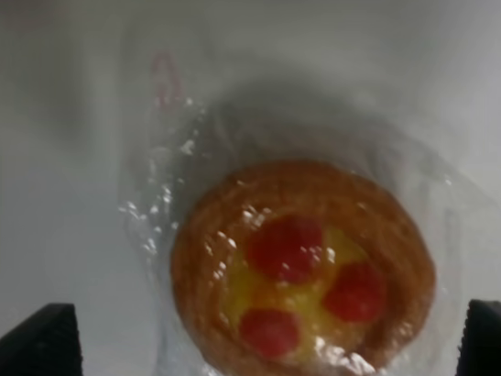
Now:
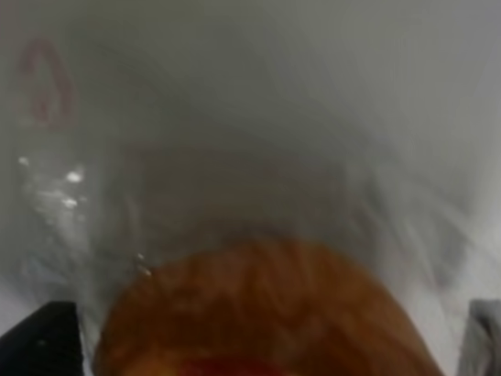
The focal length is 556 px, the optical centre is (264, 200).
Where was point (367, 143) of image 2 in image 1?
[369, 123]
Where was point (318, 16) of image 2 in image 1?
[332, 39]
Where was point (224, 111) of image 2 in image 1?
[275, 102]
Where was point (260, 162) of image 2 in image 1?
[298, 137]
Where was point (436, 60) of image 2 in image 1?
[408, 66]
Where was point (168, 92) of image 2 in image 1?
[241, 89]
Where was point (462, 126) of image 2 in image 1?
[430, 110]
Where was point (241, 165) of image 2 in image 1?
[285, 139]
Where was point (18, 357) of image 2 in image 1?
on the gripper
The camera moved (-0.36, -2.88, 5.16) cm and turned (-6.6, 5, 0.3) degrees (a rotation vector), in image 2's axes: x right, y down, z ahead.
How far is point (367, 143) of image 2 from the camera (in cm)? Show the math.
In image 1: (369, 123)
Lens distortion: small
Without the rotation = (369, 123) rotated by (6.6, -5, -0.3) degrees = (321, 57)
Disparity in y = 57 - 143 = -86 px
Pixels from centre = 57 - 200 = -143 px
Depth = (focal length · move down - pixels from centre · move ahead) / disparity = (556 · (-2.88) - (-143) · 5.16) / (-86) = (-1601.28 - (-737.88)) / (-86) = -863.4 / (-86) = 10.0 cm
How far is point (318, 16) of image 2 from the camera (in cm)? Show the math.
In image 1: (332, 39)
Lens distortion: small
Without the rotation = (332, 39) rotated by (6.6, -5, -0.3) degrees = (284, -32)
Disparity in y = -32 - 16 = -48 px
Pixels from centre = -32 - 200 = -232 px
Depth = (focal length · move down - pixels from centre · move ahead) / disparity = (556 · (-2.88) - (-232) · 5.16) / (-48) = (-1601.28 - (-1197.12)) / (-48) = -404.16 / (-48) = 8.4 cm
